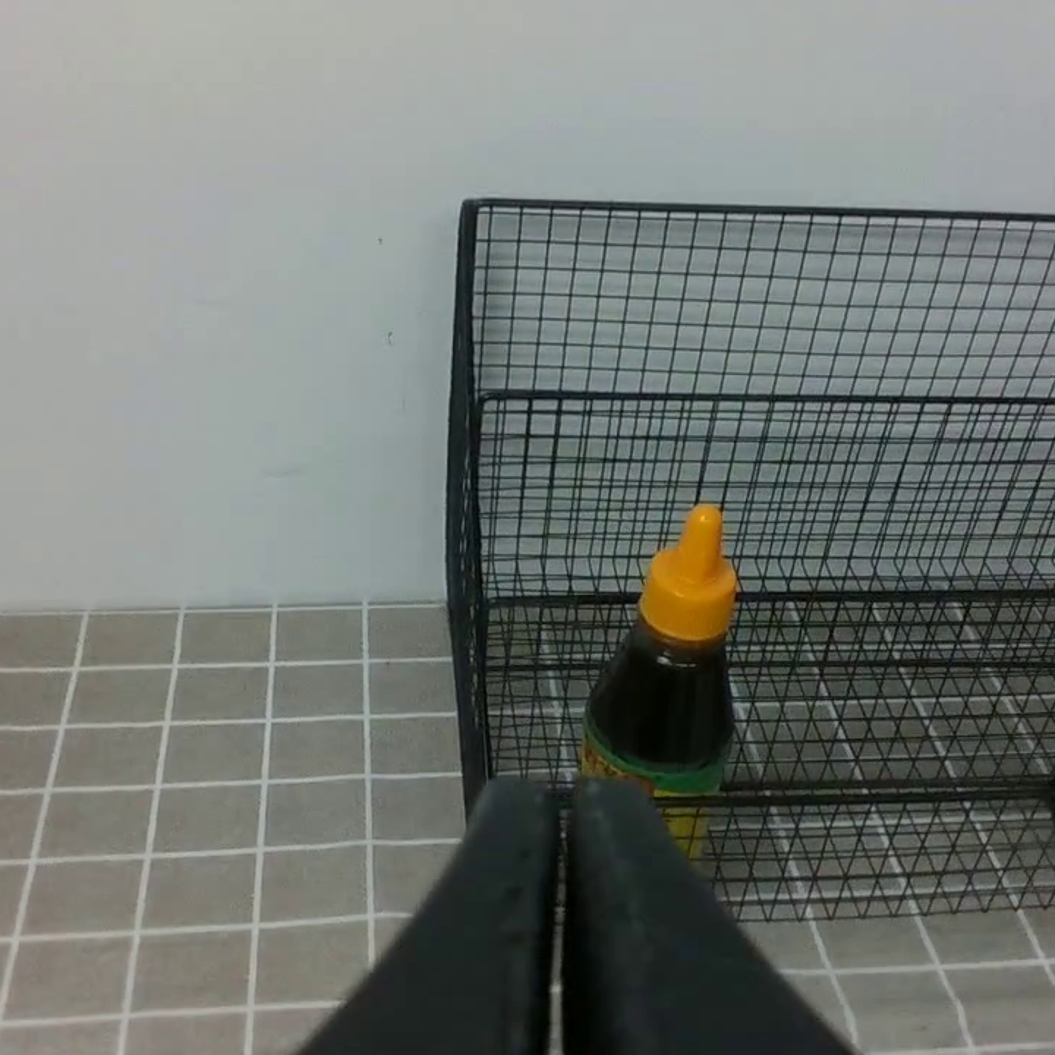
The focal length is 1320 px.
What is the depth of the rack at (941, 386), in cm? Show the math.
Real size ~ 31.9 cm
Opposite edges: (921, 912), (945, 212)
Size in pixels = sqrt((945 - 921)**2 + (912 - 212)**2) = 700 px
Depth = focal length * real size / size in pixels = 1320 * 31.9 / 700 = 60.2 cm
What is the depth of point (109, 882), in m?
0.575
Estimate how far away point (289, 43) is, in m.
0.508
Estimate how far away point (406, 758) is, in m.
0.645
